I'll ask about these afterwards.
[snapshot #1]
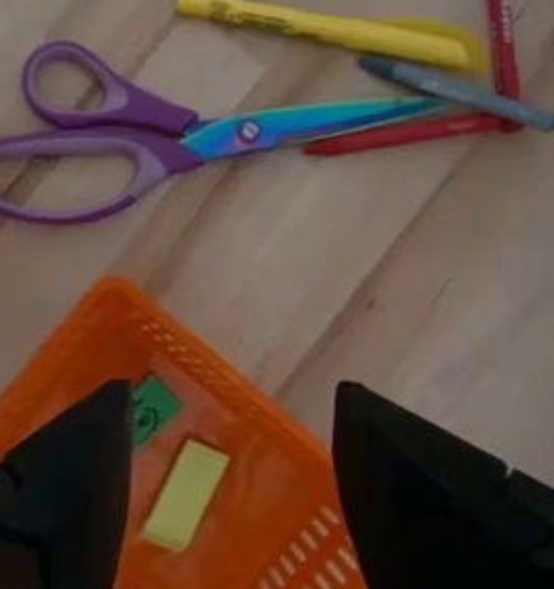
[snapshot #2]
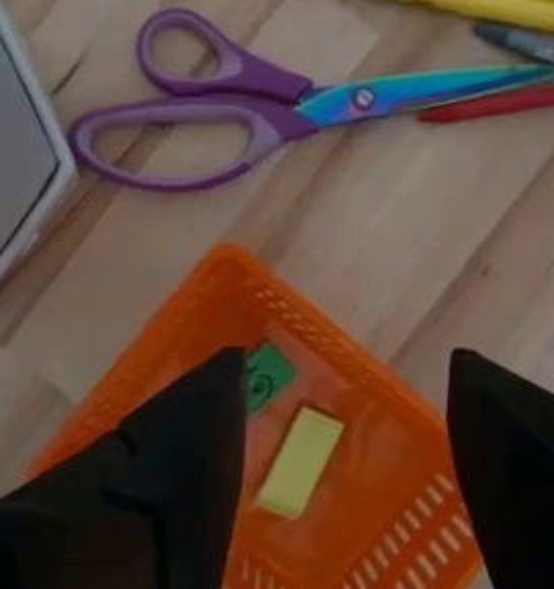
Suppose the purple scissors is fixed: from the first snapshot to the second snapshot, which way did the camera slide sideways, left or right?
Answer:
left
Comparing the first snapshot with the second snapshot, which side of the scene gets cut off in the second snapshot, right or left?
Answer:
right
